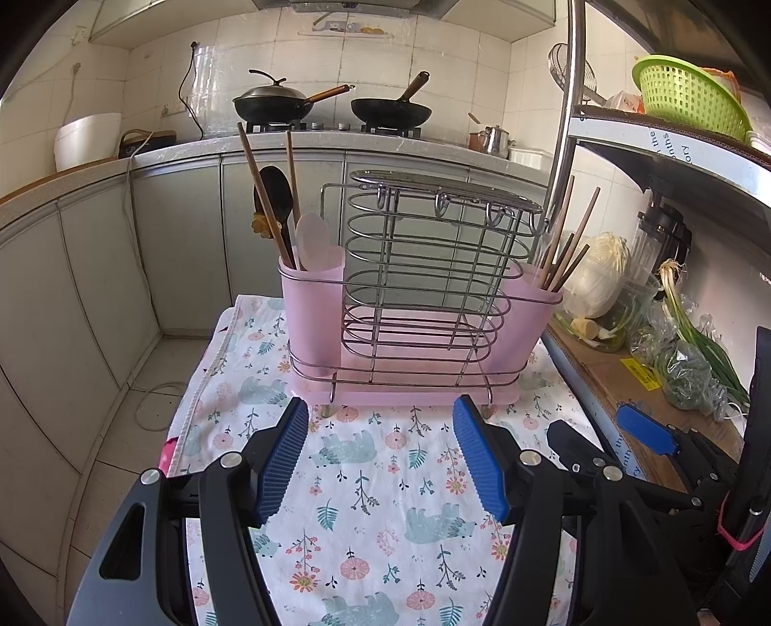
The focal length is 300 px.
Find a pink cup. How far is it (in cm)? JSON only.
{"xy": [314, 305], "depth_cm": 24.6}
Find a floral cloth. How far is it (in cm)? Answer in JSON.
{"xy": [381, 533], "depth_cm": 20.9}
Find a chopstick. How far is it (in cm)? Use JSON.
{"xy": [584, 220], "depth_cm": 24.0}
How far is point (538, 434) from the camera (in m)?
0.306
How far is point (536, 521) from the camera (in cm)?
5.2
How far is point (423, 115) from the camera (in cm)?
87.9
